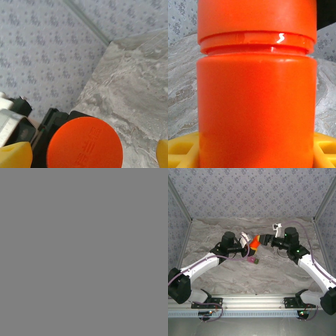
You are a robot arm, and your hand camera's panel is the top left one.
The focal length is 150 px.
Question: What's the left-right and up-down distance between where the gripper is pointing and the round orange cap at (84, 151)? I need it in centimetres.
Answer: left by 0.6 cm; down by 0.3 cm

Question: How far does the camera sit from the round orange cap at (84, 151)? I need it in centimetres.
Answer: 9.5 cm

